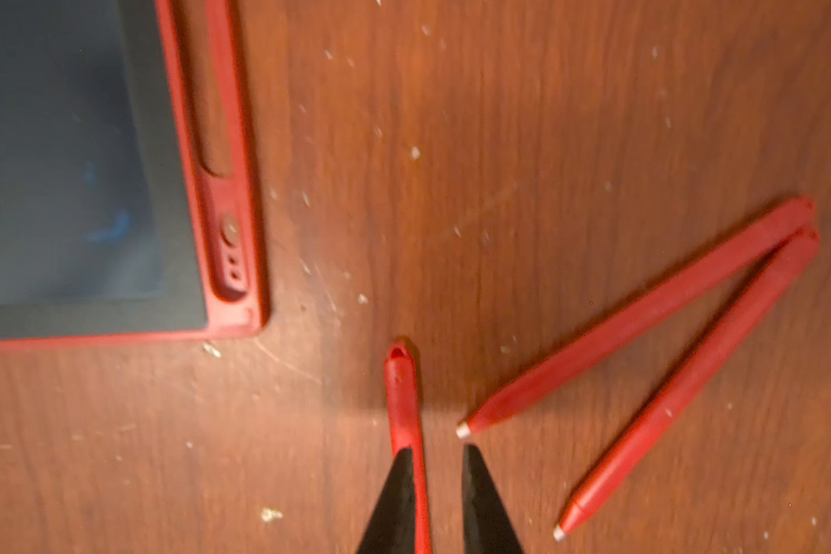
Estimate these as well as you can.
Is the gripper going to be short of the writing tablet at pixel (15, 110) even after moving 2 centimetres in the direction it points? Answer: yes
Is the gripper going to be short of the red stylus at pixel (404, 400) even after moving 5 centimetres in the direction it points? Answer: no
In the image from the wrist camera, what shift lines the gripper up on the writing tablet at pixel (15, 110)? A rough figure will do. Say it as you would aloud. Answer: left eleven centimetres, up seven centimetres
